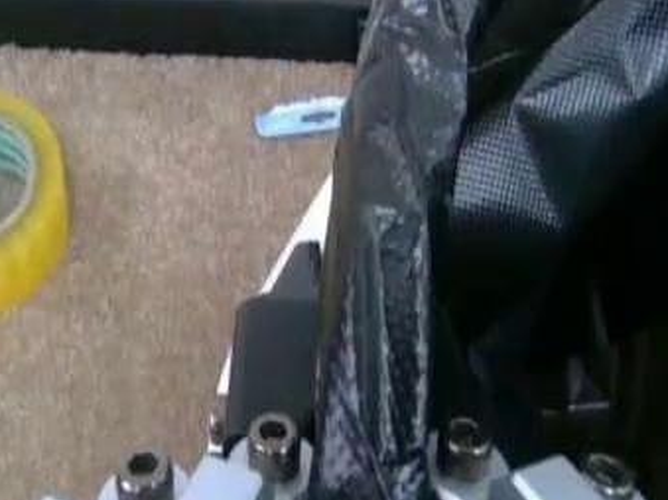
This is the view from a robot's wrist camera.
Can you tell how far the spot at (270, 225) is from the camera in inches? 19.7
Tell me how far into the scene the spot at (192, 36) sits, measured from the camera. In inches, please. 21.1
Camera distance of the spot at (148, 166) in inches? 19.6
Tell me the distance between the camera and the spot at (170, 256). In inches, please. 18.5
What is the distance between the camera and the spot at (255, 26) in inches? 21.4
